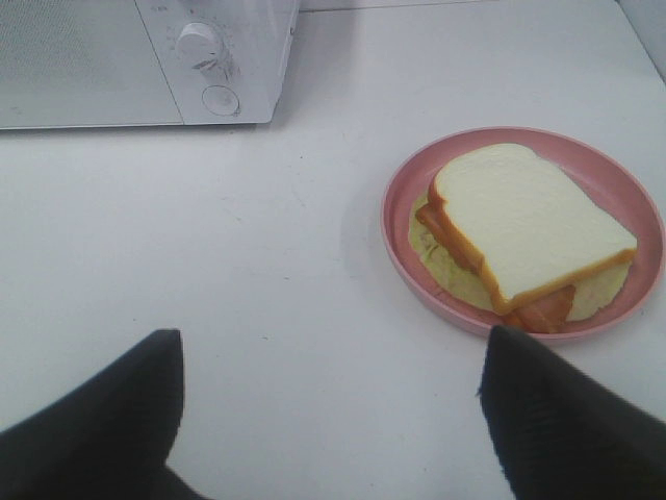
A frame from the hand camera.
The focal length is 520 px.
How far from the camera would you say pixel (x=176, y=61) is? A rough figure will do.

Around 19 in

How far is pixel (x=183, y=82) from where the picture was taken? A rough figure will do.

Around 20 in

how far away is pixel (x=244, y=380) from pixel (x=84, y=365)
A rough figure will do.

Around 5 in

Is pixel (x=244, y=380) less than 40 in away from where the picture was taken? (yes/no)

Yes

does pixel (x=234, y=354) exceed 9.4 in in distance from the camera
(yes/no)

Yes

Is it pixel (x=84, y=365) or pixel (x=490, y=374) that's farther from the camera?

Pixel (x=84, y=365)

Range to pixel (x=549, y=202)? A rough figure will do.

Around 15 in

